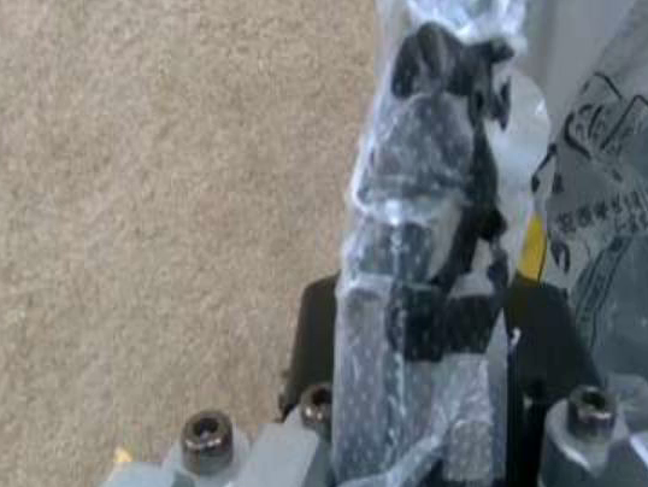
In the actual world, point [336, 205] is how far from point [255, 206]? Roughly is fine. Reply in plain English.
In the real scene, point [336, 205] and point [255, 206] are separated by 47 mm, point to point.
Point [353, 6] and point [282, 156]: distance? Roughly is fine. Reply in plain English.
The real-world distance between point [353, 6] and point [282, 156] is approximately 80 mm.
Quick sanity check: point [336, 205] more than 160 mm out from the camera? (yes/no)
Yes
In this picture, how far from the camera is point [282, 156]? Roughly is fine. Reply in plain English.
The picture puts point [282, 156] at a depth of 343 mm.
